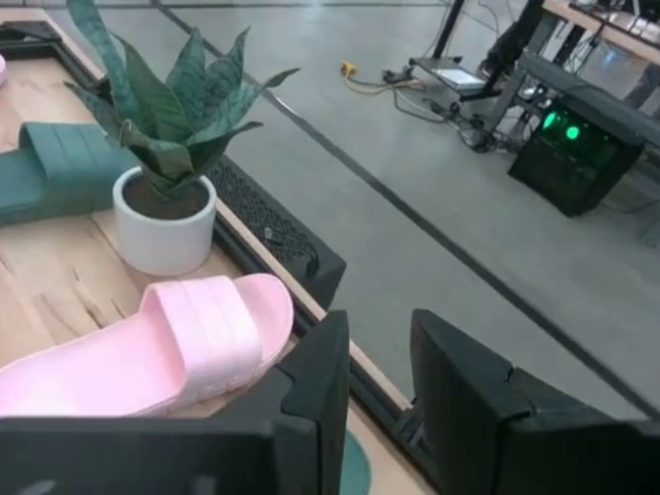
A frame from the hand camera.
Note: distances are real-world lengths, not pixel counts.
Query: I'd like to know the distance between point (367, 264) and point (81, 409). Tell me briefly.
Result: 1.475 m
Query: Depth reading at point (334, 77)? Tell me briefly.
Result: Roughly 2.913 m.
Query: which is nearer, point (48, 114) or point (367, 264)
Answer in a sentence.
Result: The nearer one is point (48, 114).
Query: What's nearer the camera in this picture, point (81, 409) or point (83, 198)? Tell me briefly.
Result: Point (81, 409), I think.
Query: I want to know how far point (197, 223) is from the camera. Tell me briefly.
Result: Estimated at 0.427 m.
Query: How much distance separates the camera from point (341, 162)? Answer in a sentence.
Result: I'd estimate 2.227 m.
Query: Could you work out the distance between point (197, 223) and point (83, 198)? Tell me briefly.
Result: Approximately 0.143 m.
